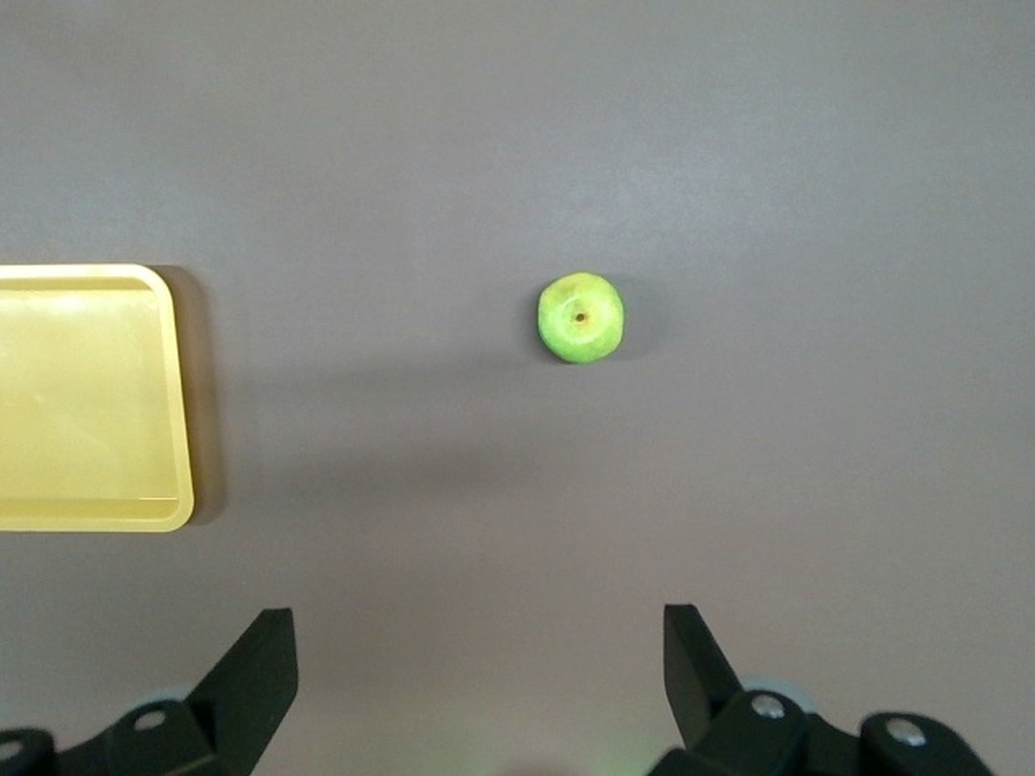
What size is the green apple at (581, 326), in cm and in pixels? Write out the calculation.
Real span ≈ 7.6 cm
Opposite edges: (581, 272), (581, 362)
Span in pixels = 362 - 272 = 90 px
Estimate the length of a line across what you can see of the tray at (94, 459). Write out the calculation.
Real span ≈ 26.1 cm
Opposite edges: (97, 265), (97, 531)
Span in pixels = 531 - 265 = 266 px
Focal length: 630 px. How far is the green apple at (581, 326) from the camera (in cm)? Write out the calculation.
Depth = focal length * real span / span in pixels = 630 * 7.6 / 90 = 53.2 cm
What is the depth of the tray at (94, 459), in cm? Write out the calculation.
Depth = focal length * real span / span in pixels = 630 * 26.1 / 266 = 61.8 cm
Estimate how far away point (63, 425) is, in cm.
63.1
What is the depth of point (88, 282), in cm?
58.7
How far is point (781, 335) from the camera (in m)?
0.582
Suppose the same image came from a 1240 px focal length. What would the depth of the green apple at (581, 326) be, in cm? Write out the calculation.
Depth = focal length * real span / span in pixels = 1240 * 7.6 / 90 = 104.7 cm
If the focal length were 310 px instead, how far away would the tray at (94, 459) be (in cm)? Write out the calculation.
Depth = focal length * real span / span in pixels = 310 * 26.1 / 266 = 30.4 cm
